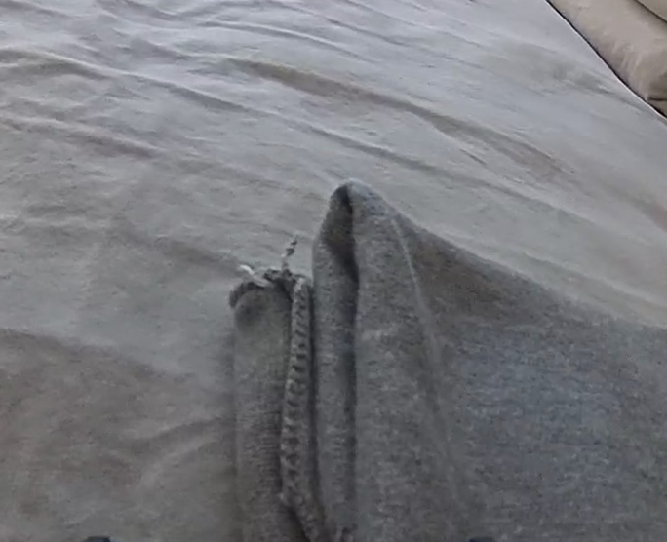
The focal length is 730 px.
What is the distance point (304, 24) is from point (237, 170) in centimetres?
21.4

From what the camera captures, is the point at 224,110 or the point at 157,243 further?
the point at 224,110

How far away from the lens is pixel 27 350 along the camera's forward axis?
0.18 metres

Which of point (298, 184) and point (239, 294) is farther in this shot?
point (298, 184)

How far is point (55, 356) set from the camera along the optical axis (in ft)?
0.62

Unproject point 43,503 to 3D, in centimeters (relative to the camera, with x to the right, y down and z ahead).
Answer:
(-6.8, 5.3, 15.4)

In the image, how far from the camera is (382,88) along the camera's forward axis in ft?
1.39

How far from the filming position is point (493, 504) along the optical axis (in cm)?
16.5

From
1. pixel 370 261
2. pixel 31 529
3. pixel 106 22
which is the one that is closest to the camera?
pixel 31 529

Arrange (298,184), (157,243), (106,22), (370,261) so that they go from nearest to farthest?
(370,261) < (157,243) < (298,184) < (106,22)

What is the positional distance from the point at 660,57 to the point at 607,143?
0.816 ft

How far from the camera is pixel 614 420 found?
8.32 inches

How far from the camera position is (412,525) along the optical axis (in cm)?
15.2

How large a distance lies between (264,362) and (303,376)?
0.02 meters

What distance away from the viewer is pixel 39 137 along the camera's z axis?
26.3 cm

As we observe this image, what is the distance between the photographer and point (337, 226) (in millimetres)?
217

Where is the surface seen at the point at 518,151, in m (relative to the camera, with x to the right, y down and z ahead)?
(0.111, -0.074, 0.429)

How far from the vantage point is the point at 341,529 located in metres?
0.16

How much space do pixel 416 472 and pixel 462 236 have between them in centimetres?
17.8

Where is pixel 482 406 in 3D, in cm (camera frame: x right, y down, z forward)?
(4.1, 3.6, 19.3)

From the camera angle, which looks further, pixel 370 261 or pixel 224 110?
pixel 224 110

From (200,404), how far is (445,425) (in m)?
0.07

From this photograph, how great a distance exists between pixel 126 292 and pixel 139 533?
0.08 m
